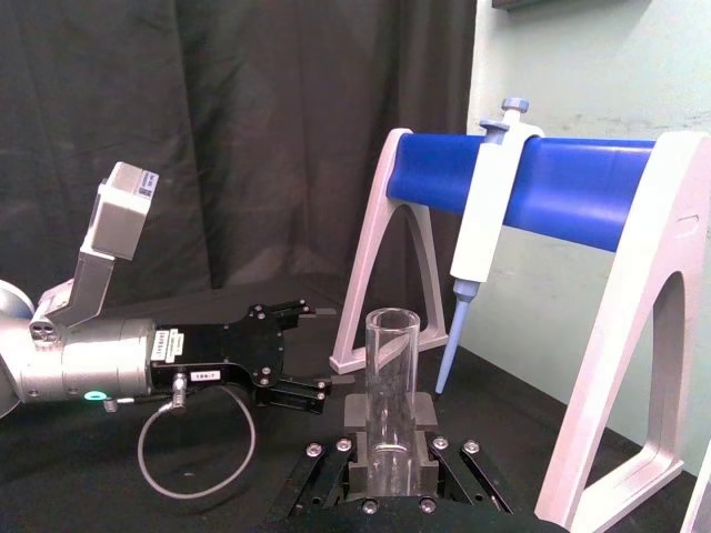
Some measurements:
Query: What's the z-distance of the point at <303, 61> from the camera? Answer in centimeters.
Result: 72.3
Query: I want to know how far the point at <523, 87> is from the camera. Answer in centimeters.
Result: 74.5
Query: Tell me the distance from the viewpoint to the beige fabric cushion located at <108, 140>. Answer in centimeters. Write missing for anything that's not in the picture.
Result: missing
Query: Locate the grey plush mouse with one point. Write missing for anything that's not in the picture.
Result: missing
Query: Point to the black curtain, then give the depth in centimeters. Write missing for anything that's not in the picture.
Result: <223, 133>, 70.5 cm
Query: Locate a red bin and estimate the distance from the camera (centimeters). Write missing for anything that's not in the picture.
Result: missing
